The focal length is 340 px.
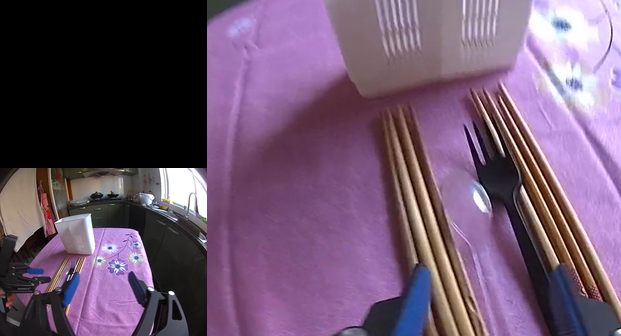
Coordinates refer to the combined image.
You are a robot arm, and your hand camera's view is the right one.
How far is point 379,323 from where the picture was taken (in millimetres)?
84

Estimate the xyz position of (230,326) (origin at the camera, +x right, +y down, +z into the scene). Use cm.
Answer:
(-13.0, 10.0, 18.3)

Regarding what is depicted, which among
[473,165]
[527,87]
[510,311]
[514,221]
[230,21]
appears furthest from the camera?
[230,21]

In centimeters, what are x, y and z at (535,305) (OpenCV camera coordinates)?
(6.5, 7.7, 16.7)

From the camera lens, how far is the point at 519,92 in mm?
246

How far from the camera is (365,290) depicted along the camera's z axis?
18.6 centimetres

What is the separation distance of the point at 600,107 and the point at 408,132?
0.491 ft

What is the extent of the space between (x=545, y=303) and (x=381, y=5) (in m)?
0.20

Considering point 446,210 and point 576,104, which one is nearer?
point 446,210

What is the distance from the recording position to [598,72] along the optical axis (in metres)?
0.25

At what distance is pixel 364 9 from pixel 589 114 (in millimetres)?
179

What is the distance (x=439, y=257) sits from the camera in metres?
0.19

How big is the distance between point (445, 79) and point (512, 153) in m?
0.09

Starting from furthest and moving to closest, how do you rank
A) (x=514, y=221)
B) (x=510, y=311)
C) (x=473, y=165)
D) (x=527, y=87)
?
(x=527, y=87) → (x=473, y=165) → (x=514, y=221) → (x=510, y=311)

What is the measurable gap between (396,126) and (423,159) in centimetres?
3.6

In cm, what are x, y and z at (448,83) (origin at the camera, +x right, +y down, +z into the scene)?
(2.5, -6.7, 25.8)

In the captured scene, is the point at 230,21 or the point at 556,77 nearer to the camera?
the point at 556,77

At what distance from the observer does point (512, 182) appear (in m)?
0.20

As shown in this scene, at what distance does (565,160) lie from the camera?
0.693ft

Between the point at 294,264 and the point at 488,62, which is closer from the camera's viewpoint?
the point at 294,264

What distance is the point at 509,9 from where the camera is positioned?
206mm

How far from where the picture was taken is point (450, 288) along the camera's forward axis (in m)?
0.18

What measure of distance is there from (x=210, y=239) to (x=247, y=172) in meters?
0.06
